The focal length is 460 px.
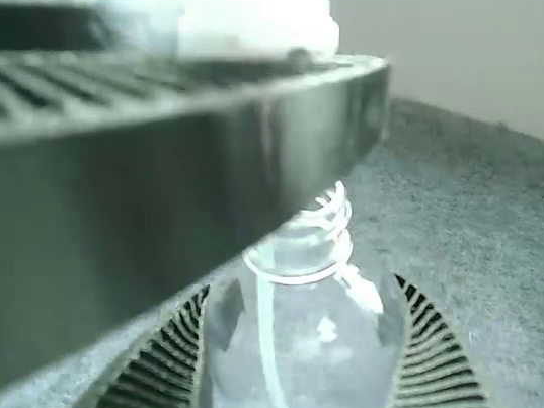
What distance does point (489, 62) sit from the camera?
1.239ft

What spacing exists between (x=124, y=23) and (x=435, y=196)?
27.8 centimetres

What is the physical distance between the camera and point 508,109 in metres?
0.39

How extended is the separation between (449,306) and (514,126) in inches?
9.21

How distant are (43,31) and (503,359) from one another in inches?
9.14

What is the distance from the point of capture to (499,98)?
1.279 feet

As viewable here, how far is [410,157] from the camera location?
0.35m

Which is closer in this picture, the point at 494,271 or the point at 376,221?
the point at 494,271

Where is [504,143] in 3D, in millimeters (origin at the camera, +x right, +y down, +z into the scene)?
(199, -52, 379)

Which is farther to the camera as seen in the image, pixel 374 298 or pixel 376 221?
pixel 376 221

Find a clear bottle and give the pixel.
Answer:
(301,358)

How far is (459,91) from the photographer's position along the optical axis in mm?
403

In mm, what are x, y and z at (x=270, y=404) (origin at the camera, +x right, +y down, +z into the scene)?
(0, 40, 92)

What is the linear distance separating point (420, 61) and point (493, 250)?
204 millimetres

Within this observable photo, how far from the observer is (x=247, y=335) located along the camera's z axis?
0.10 metres

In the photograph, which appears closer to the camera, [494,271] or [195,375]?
[195,375]

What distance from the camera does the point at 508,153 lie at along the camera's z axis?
366 mm

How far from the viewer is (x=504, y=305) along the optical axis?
0.800 ft
